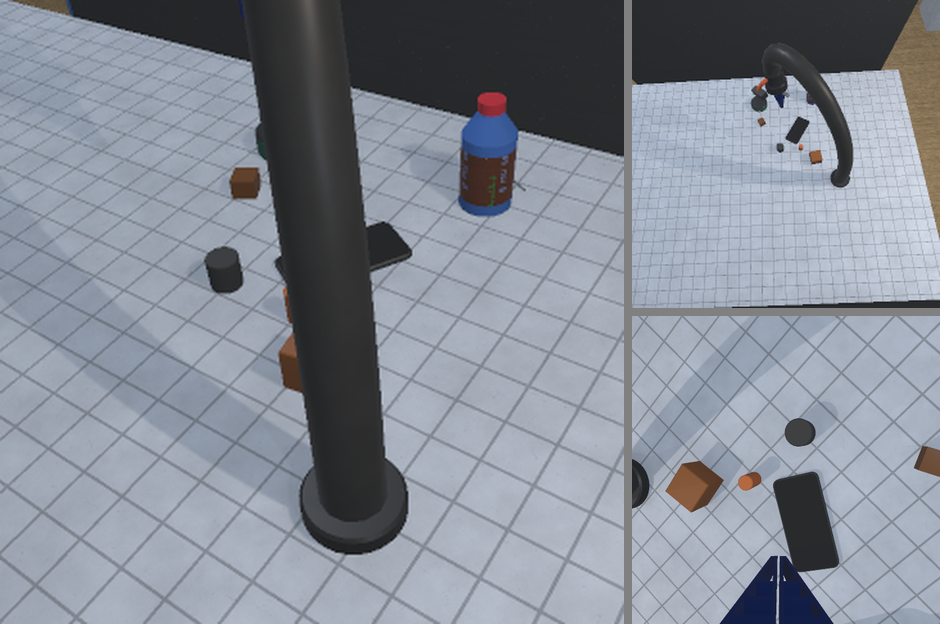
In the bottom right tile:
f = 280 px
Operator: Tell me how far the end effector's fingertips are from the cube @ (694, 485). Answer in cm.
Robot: 29.3cm
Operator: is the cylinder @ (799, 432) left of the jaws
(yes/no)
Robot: no
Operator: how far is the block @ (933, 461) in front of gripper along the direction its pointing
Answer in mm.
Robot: 217mm
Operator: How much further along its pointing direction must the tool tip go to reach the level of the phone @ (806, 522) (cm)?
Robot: 26.5cm
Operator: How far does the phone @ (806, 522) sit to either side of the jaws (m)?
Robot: 0.038m right
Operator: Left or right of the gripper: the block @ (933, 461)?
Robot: right
